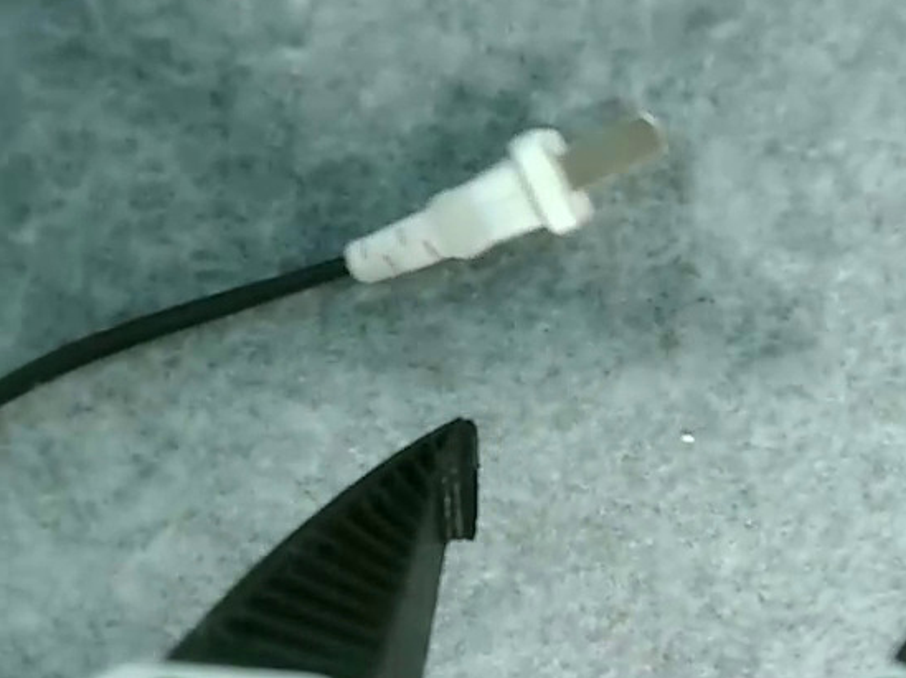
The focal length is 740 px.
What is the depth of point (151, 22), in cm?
11.4
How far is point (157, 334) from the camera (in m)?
0.129
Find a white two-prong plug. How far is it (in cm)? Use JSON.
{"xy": [535, 188], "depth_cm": 10.2}
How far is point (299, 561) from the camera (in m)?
0.090
